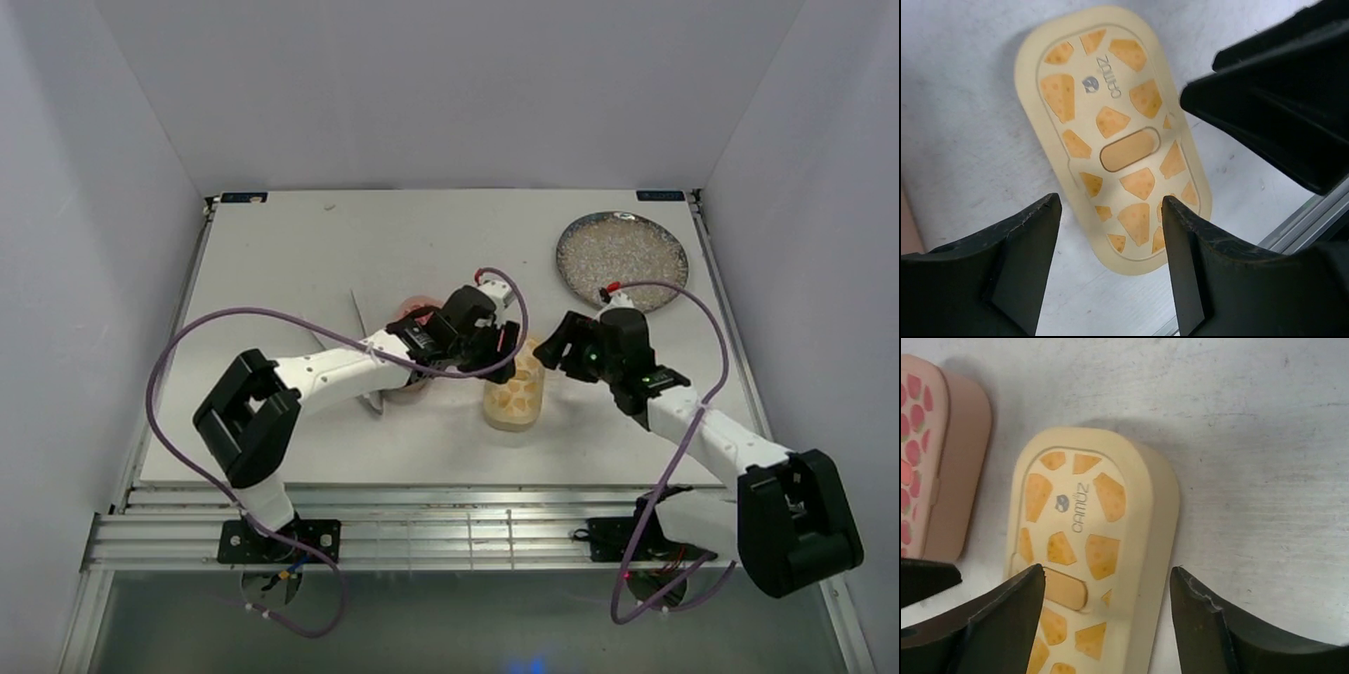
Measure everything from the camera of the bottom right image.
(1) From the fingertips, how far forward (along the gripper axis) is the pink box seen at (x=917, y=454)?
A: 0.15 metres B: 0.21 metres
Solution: A
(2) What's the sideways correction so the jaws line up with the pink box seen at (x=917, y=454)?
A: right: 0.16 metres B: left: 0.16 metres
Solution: B
